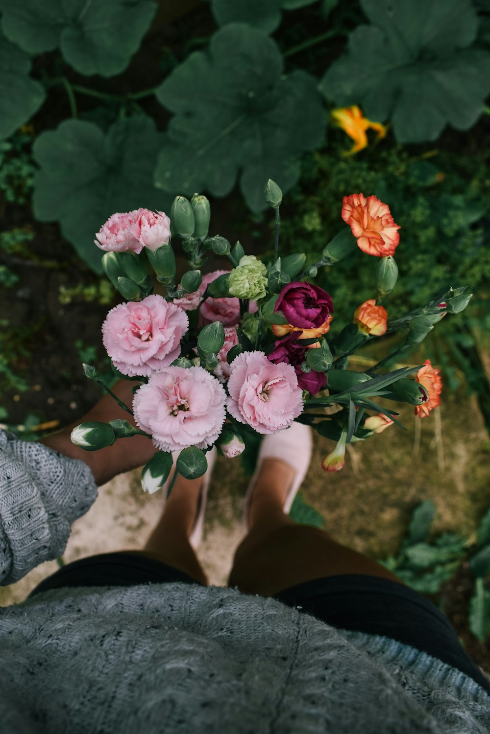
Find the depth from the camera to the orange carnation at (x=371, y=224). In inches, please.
The orange carnation at (x=371, y=224) lies at roughly 17.4 in from the camera.

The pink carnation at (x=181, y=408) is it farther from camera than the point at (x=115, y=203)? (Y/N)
N

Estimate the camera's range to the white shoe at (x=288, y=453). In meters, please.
The white shoe at (x=288, y=453) is at a depth of 0.974 m.

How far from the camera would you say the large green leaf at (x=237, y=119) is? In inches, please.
The distance from the camera to the large green leaf at (x=237, y=119) is 33.5 in.

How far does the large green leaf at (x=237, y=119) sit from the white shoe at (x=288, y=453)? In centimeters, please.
Between the white shoe at (x=288, y=453) and the large green leaf at (x=237, y=119), the distance is 47.7 cm.

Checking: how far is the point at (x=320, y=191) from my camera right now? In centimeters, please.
The distance between the lens and the point at (x=320, y=191) is 93.9 cm.

